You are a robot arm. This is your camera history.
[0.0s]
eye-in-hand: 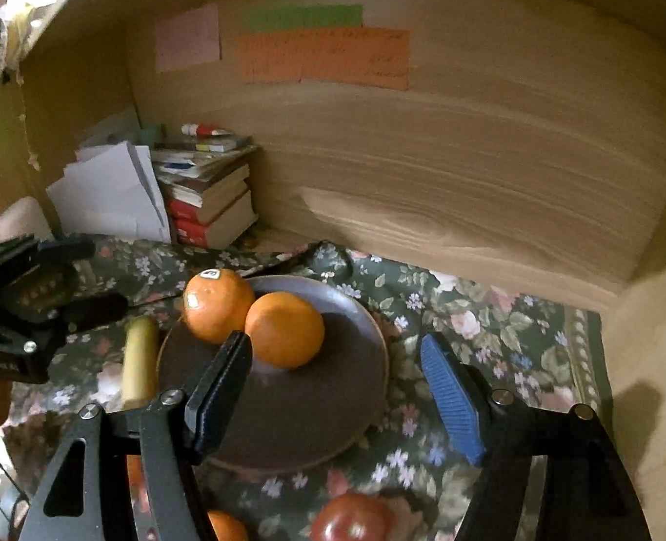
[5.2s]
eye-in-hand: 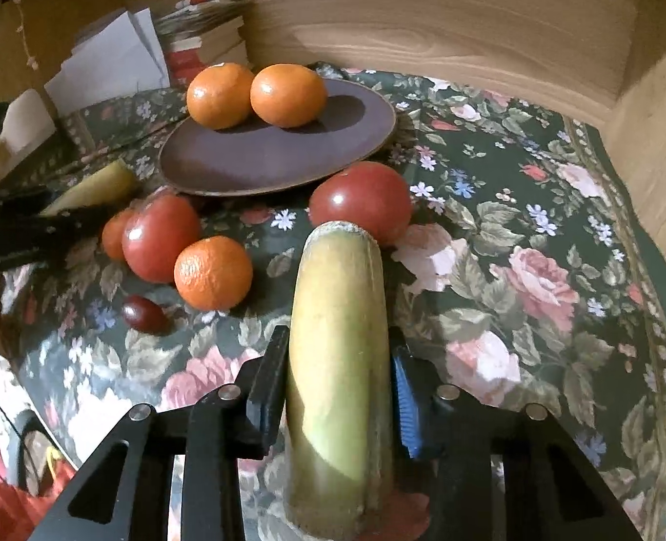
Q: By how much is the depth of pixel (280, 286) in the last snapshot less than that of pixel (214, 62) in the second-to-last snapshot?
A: 15.4 cm
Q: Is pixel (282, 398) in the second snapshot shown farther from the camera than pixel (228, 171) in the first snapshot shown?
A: no
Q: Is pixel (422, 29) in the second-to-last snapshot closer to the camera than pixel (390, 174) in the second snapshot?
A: no
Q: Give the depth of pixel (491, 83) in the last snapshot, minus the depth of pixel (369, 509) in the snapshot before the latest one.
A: 14.8 cm
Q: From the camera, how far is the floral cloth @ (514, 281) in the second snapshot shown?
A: roughly 13.9 cm
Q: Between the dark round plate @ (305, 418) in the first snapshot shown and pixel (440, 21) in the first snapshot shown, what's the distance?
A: roughly 35.4 cm
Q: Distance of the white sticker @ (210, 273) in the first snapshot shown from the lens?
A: roughly 24.5 cm
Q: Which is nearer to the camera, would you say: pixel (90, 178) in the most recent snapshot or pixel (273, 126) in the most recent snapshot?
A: pixel (90, 178) in the most recent snapshot
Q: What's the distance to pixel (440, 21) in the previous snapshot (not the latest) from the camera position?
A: roughly 18.7 cm
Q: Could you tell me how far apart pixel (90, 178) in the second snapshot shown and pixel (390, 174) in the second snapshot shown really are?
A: roughly 21.5 cm
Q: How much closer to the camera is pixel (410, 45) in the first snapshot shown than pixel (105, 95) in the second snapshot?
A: 7.2 cm
